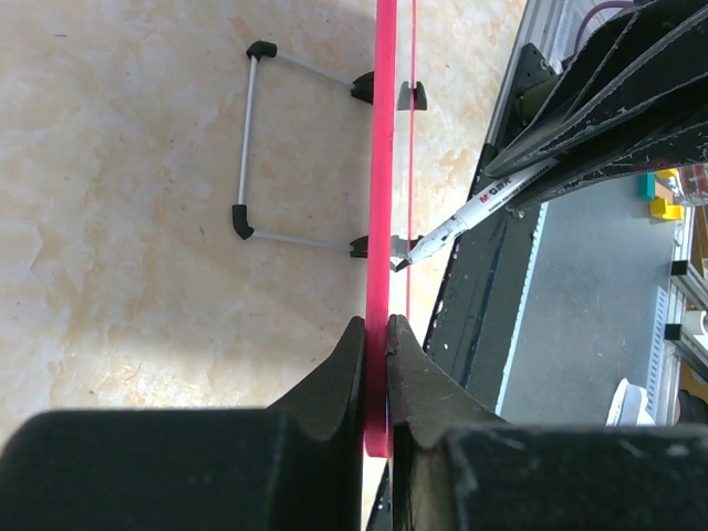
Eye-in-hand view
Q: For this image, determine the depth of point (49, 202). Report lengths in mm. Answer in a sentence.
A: The camera is separated from point (49, 202) by 289 millimetres.
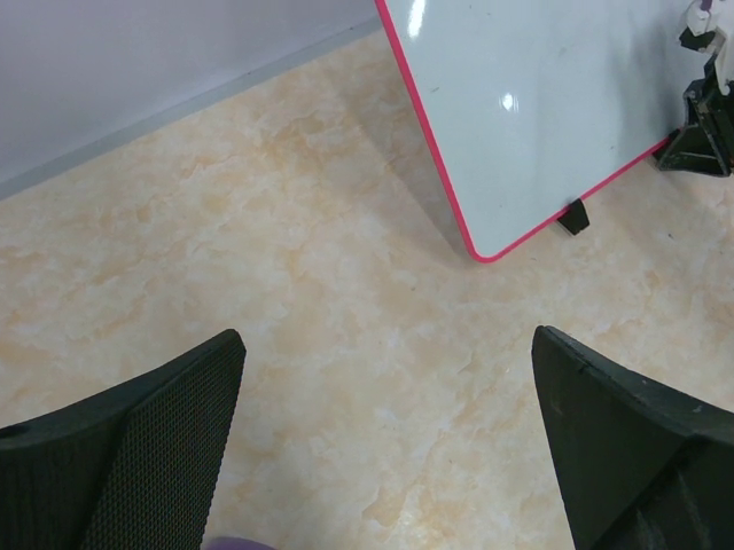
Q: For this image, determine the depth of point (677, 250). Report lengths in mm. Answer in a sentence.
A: The camera is separated from point (677, 250) by 511 millimetres.
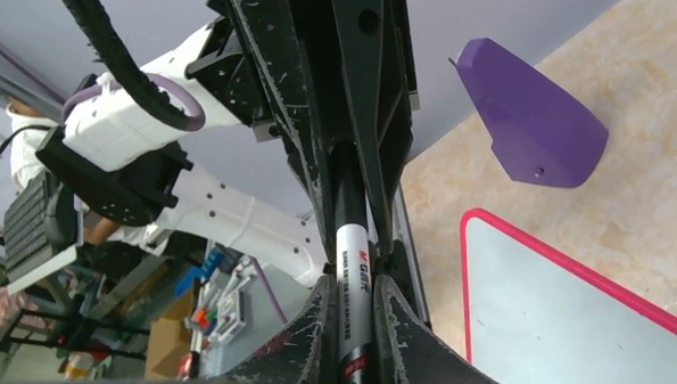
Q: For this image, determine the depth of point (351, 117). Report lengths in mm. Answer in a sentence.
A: The camera is separated from point (351, 117) by 179 millimetres.
